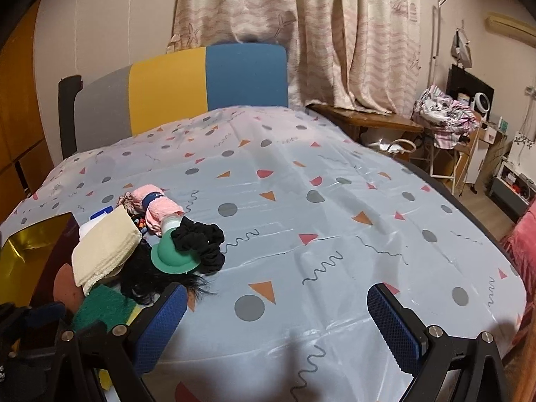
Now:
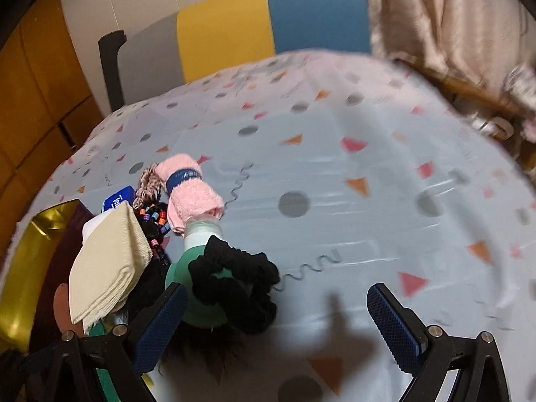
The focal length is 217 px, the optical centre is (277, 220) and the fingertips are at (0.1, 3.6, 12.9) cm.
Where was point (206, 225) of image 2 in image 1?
[176, 218]
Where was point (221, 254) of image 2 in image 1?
[190, 225]
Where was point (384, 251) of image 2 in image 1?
[287, 226]
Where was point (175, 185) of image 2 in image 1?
[150, 201]
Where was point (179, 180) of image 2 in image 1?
[153, 198]
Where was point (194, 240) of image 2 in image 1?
[170, 225]
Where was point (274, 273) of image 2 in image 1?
[222, 234]
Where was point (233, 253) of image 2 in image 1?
[197, 224]
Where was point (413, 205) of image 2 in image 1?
[306, 200]
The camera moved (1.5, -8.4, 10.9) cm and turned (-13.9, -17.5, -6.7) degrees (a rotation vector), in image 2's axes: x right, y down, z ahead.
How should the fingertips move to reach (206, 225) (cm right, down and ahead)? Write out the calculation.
Same point in image 1: (176, 218)
Lens distortion: small
Corrected for the turn = (176, 218) rotated by (13.9, 17.5, 6.7) degrees = (250, 159)
Disparity in y = 159 - 225 = -66 px
Pixels from centre = 159 - 220 = -61 px
Depth = (focal length · move down - pixels from centre · move ahead) / disparity = (217 · (-8.4) - (-61) · 10.9) / (-66) = (-1822.8 - (-664.9)) / (-66) = -1157.9 / (-66) = 17.5 cm
Right of the camera ≈ -6.0 cm
Down from the camera ≈ 0.4 cm
Offset = (right, down, depth) - fingertips = (-6.0, 0.4, 17.5) - (0.1, 3.6, 12.9) = (-6.1, -3.2, 4.6) cm
Between the fingers? no
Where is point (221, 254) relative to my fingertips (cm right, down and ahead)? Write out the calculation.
Same point in image 1: (190, 225)
Lens distortion: small
Corrected for the turn = (190, 225) rotated by (13.9, 17.5, 6.7) degrees = (262, 167)
Disparity in y = 167 - 254 = -87 px
Pixels from centre = 167 - 220 = -53 px
Depth = (focal length · move down - pixels from centre · move ahead) / disparity = (217 · (-8.4) - (-53) · 10.9) / (-87) = (-1822.8 - (-577.7)) / (-87) = -1245.1 / (-87) = 14.3 cm
Right of the camera = (x - centre x) · depth / focal length = (221 - 277) · 14.3 / 217 = -3.7 cm
Down from the camera = (y - centre y) · depth / focal length = (254 - 220) · 14.3 / 217 = 2.2 cm
Offset = (right, down, depth) - fingertips = (-3.7, 2.2, 14.3) - (0.1, 3.6, 12.9) = (-3.8, -1.4, 1.4) cm
Between the fingers? no
